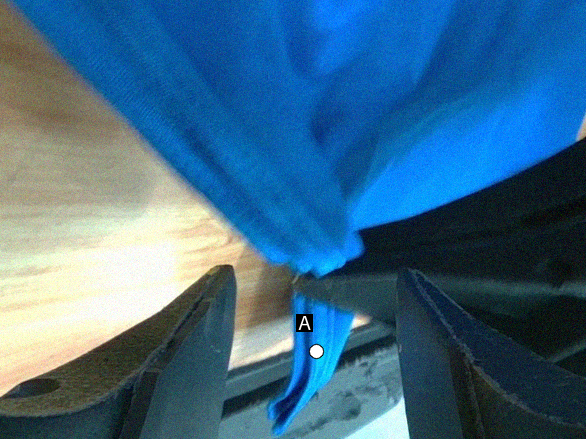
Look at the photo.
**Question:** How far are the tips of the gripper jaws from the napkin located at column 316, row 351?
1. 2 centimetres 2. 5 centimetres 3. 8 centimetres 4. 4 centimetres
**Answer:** 3.

